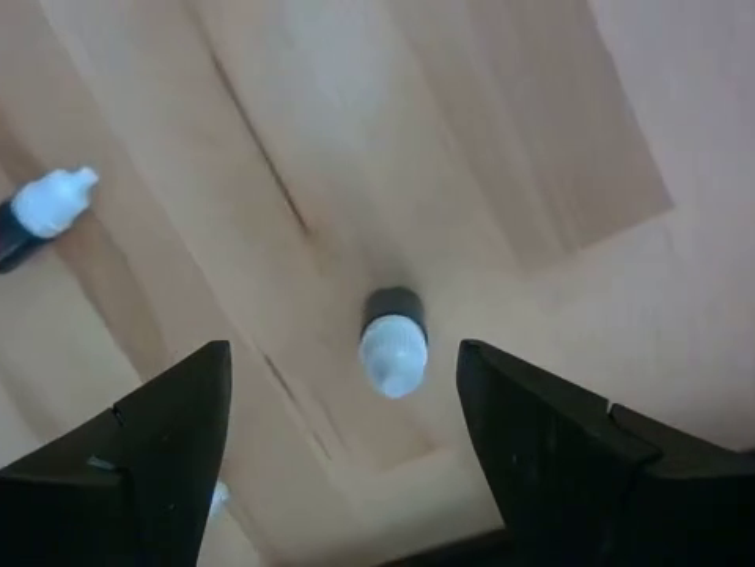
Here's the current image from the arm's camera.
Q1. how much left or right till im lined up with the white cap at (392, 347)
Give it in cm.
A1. Close to 1.2 cm to the right.

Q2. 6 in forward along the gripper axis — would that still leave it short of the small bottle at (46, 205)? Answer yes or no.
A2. no

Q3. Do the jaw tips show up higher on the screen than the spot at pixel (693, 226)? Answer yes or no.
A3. No.

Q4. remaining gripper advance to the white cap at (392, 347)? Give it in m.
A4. It's 0.026 m.

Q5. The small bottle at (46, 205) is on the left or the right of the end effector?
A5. I'd say left.

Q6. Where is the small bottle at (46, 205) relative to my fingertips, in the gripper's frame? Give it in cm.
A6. The gripper should go 9.1 cm to the left, 2.2 cm up and 6.0 cm forward.

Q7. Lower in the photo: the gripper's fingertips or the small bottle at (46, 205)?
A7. The gripper's fingertips are lower in the photo.

